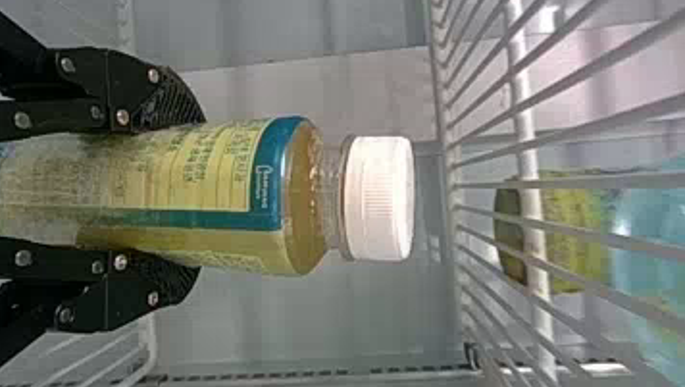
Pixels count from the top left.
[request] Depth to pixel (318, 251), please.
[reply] 5.4 inches
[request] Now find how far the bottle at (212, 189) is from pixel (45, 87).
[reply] 2.2 inches
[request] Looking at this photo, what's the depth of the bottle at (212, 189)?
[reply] 5.0 inches
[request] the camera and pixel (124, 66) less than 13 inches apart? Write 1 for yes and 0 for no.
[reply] 1
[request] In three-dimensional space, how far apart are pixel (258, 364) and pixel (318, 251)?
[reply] 11.2 inches
